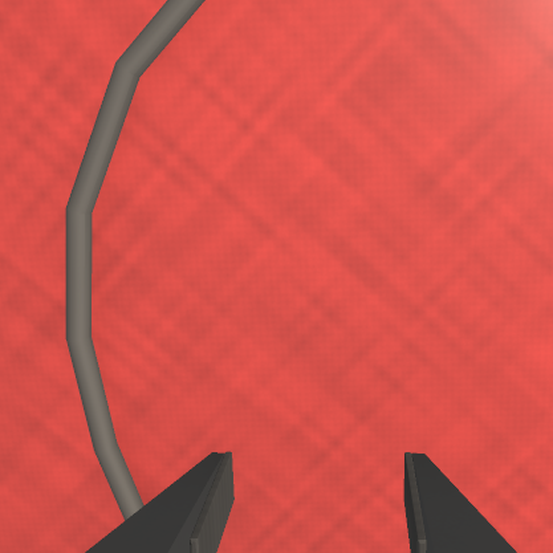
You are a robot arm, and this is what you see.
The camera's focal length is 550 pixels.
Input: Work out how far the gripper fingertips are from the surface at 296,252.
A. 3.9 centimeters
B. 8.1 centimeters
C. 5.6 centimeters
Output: C
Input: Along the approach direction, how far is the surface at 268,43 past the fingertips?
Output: 1.0 centimeters
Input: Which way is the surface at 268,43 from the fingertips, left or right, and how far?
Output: left: 1.1 centimeters
